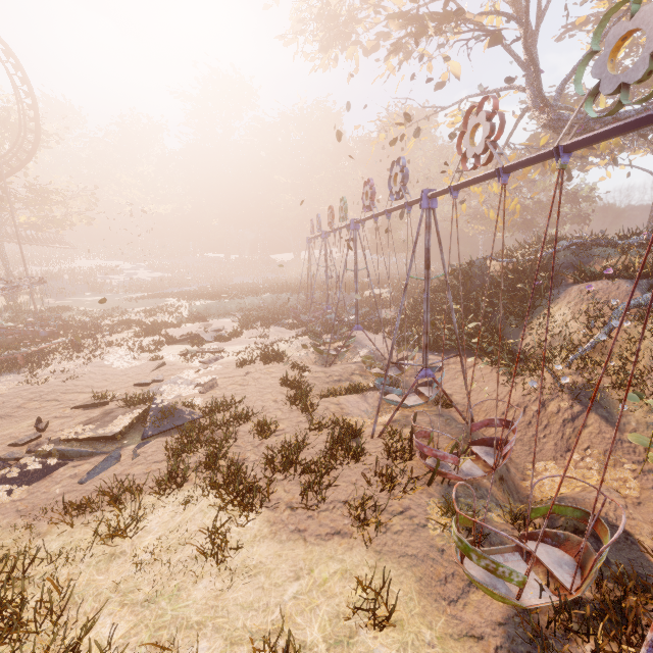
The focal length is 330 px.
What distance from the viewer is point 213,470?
7590 millimetres

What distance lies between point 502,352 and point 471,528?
8659 millimetres

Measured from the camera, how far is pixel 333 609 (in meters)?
4.59

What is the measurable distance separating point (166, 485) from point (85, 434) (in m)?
3.94

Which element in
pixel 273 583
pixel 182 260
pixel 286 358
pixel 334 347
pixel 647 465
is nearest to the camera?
pixel 273 583

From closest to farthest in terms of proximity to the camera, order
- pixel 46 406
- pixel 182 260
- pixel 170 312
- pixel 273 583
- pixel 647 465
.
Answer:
pixel 273 583, pixel 647 465, pixel 46 406, pixel 170 312, pixel 182 260

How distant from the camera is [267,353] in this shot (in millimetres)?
16875

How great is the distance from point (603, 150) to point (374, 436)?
25.8 m

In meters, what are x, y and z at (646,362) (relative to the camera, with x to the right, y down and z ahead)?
(9.07, 1.03, 9.26)

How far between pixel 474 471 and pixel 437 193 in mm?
6249

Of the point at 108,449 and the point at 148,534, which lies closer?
the point at 148,534

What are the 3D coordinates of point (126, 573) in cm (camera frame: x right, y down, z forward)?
(-323, 399, 526)

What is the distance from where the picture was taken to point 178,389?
494 inches

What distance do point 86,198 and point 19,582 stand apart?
43873 millimetres

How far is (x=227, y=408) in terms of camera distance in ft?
35.1

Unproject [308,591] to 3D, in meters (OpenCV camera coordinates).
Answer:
(-0.27, 3.94, 4.86)

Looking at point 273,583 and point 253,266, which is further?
point 253,266

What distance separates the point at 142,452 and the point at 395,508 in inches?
260

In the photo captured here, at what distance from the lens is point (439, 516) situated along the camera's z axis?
20.1ft

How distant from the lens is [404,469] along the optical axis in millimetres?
7297

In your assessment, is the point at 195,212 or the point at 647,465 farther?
the point at 195,212

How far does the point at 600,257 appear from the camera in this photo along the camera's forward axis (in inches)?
573

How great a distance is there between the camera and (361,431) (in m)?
9.02
